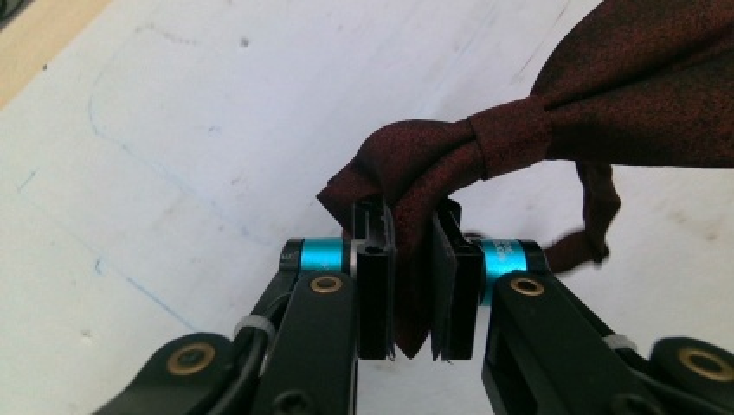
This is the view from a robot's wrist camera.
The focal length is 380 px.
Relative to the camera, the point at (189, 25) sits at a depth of 9 in.
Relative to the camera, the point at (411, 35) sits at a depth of 9 in.
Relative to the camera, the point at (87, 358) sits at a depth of 7 in.
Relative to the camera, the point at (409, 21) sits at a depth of 9 in.
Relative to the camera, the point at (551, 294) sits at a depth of 3 in.
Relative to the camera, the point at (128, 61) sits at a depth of 9 in.
